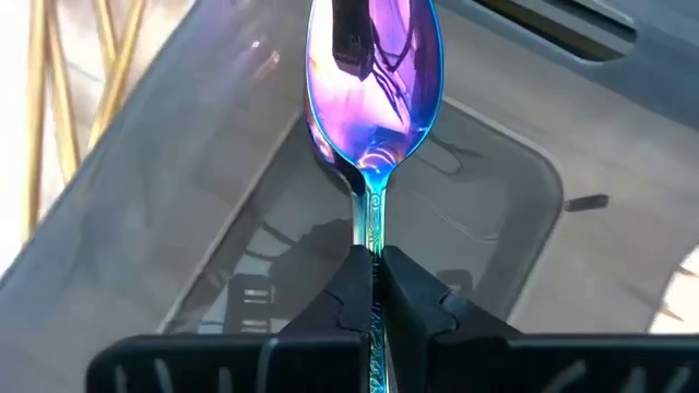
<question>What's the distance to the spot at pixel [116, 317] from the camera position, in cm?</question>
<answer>14.6 centimeters</answer>
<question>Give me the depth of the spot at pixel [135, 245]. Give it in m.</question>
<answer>0.150 meters</answer>
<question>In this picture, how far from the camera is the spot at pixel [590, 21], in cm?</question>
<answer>16.5 centimeters</answer>
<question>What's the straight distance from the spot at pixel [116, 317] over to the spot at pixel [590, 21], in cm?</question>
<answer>24.8 centimeters</answer>
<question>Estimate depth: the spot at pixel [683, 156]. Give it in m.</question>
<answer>0.158 meters</answer>
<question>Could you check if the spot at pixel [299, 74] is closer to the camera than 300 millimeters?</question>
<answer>yes</answer>
